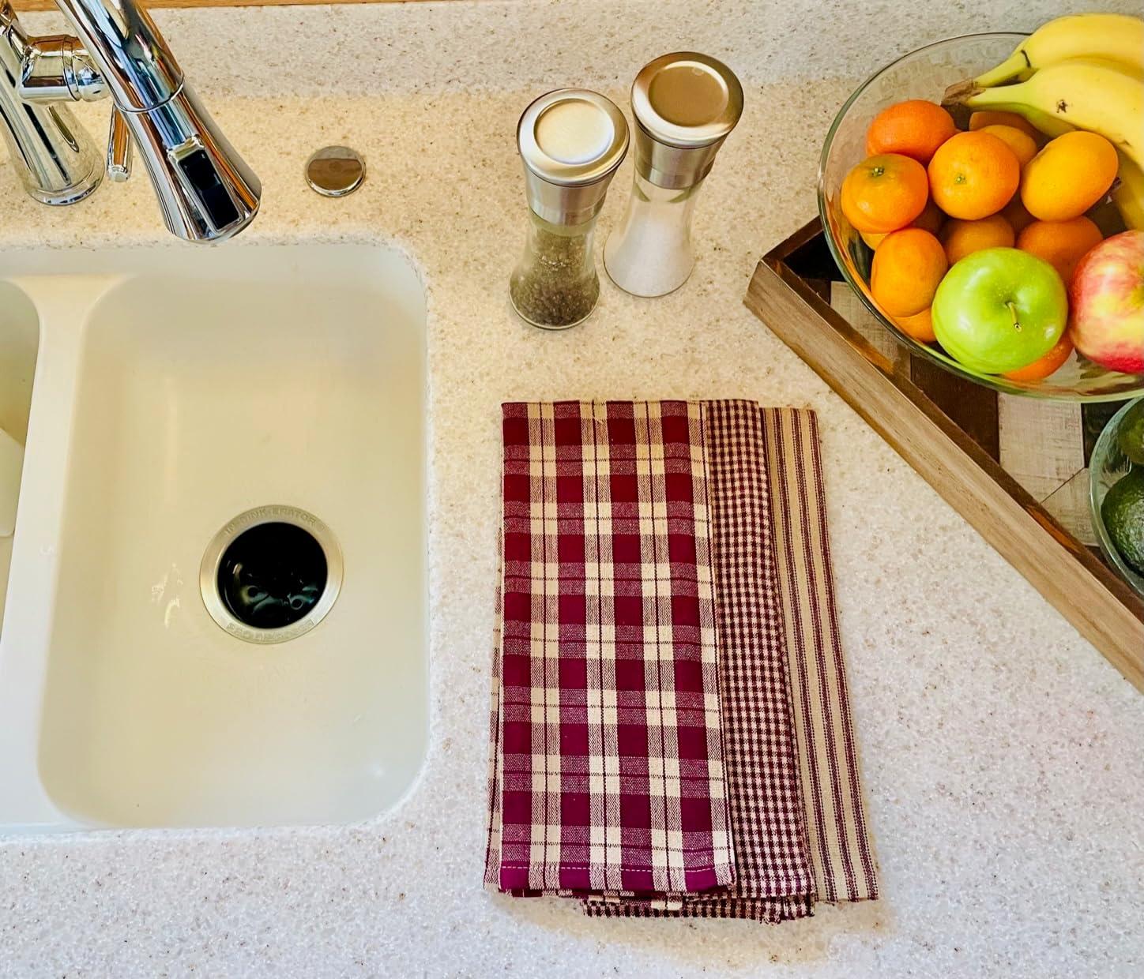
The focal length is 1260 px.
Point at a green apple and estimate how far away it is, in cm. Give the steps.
Location: (1000, 310)
Edges: (934, 328), (1064, 292)
Size in pixels = √((1064 - 934)² + (328 - 292)²) = 135 px
Physical size ≈ 7.9 cm
Distance from the camera = focal length · physical size / size in pixels = 1260 · 7.9 / 135 = 73.7 cm
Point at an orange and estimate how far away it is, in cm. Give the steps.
Location: (1069, 175)
Edges: (1026, 207), (1111, 143)
Size in pixels = √((1111 - 1026)² + (207 - 143)²) = 106 px
Physical size ≈ 6.4 cm
Distance from the camera = focal length · physical size / size in pixels = 1260 · 6.4 / 106 = 76.1 cm
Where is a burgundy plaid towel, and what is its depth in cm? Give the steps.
Location: (746, 626)
Edges: (641, 406), (696, 914)
Size in pixels = √((696 - 641)² + (914 - 406)²) = 511 px
Physical size ≈ 32.6 cm
Distance from the camera = focal length · physical size / size in pixels = 1260 · 32.6 / 511 = 80.4 cm
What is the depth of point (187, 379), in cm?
106.0
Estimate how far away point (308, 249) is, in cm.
95.1
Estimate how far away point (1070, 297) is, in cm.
75.5
